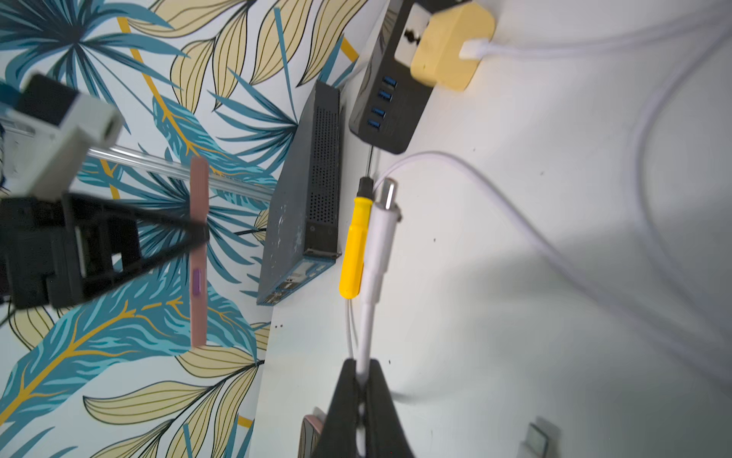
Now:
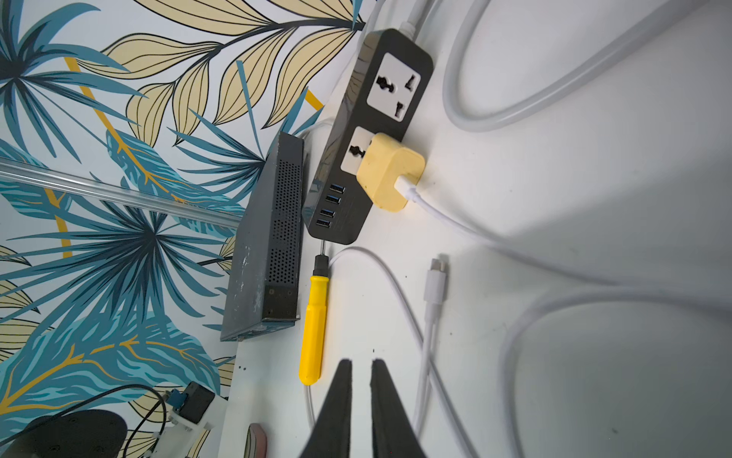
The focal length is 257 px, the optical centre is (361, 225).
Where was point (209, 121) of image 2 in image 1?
[246, 81]
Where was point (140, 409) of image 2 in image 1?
[185, 364]
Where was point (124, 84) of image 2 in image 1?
[169, 43]
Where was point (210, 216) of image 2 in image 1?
[245, 189]
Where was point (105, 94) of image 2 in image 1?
[152, 56]
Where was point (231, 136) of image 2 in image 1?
[266, 97]
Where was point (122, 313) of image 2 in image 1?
[168, 275]
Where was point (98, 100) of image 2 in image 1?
[146, 63]
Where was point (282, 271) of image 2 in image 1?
[322, 211]
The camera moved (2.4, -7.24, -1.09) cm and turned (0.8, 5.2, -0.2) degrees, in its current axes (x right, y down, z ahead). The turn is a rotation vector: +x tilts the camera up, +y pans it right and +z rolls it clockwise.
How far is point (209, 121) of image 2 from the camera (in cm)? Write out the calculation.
Match in image 1: (246, 81)
Lens distortion: small, but non-square pixels can throw off triangulation
Depth ≈ 50.4 cm
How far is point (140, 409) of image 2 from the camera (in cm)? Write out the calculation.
Match in image 1: (185, 364)
Lens distortion: small, but non-square pixels can throw off triangulation
Depth ≈ 58.2 cm
